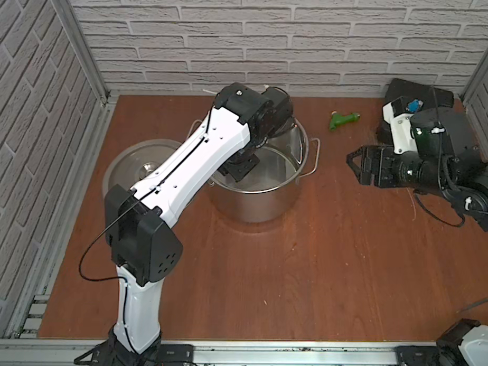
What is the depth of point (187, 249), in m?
0.906
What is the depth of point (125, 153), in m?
1.081
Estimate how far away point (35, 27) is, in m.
0.904
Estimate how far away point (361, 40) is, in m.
1.113
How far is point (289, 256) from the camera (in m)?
0.903
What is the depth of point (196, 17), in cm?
105.2
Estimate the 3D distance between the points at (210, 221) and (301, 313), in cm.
30.4
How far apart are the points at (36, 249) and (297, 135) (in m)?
0.692
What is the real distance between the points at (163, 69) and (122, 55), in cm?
12.5
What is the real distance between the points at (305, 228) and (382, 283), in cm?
21.3
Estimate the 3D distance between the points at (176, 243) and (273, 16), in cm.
72.4
